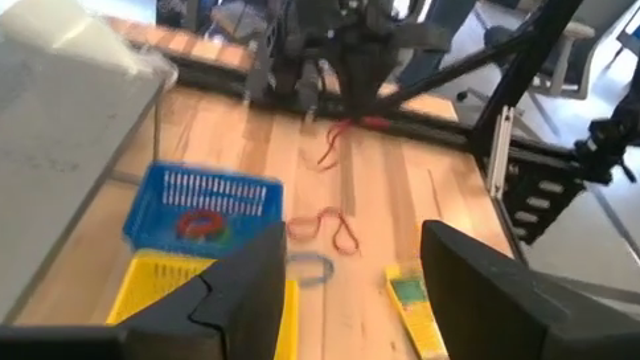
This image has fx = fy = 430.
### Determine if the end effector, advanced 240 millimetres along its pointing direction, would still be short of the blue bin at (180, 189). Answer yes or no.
Yes

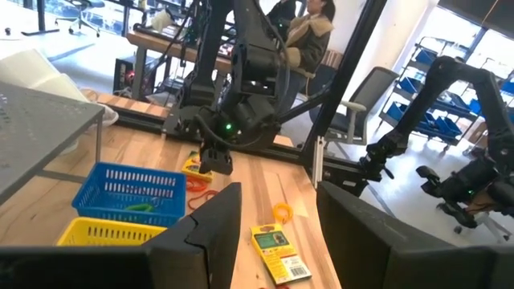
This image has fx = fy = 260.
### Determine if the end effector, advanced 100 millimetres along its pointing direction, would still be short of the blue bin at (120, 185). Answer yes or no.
Yes

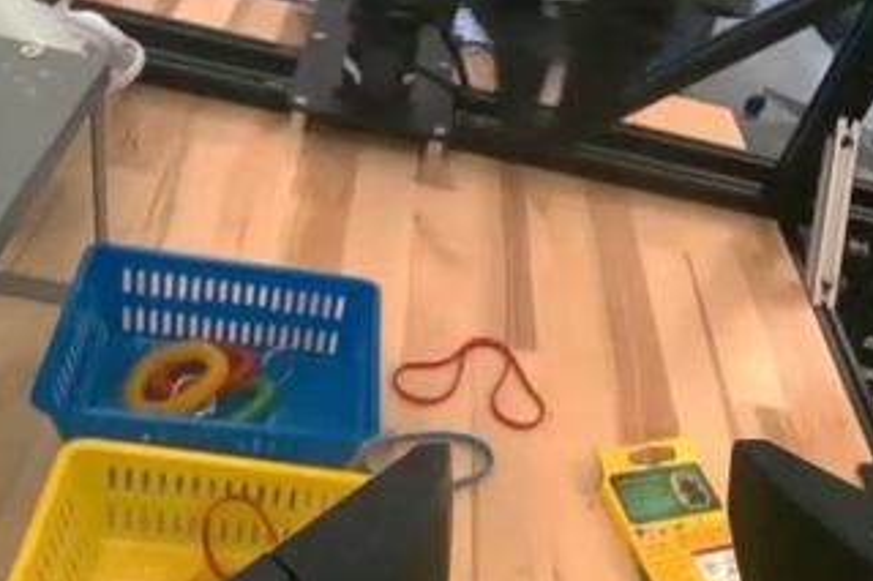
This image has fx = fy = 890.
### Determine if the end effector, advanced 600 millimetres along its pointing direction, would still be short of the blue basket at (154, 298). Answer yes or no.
No

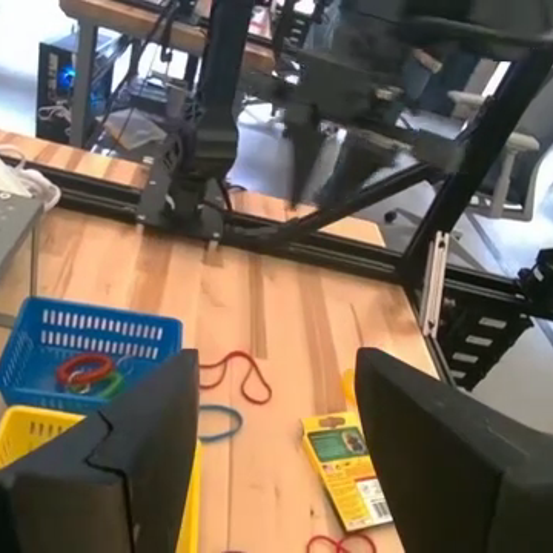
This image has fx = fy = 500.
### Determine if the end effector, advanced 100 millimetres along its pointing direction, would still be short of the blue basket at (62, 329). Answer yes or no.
Yes

